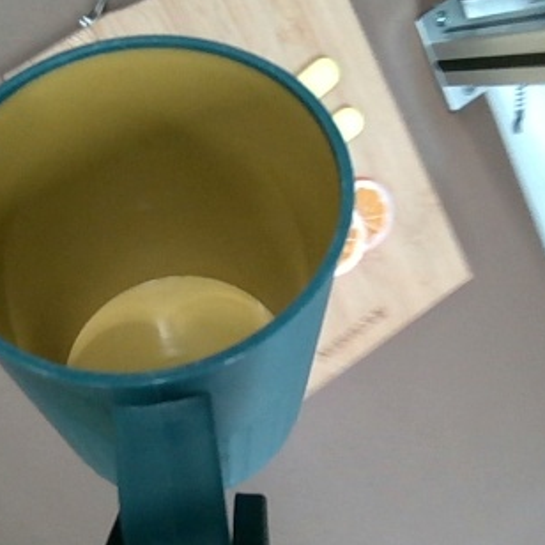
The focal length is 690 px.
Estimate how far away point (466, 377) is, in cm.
65.0
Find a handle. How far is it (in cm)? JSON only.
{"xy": [168, 466], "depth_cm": 12.0}
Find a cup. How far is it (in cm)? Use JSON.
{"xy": [137, 209], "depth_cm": 19.1}
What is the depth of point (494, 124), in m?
0.583
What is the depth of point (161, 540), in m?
0.121
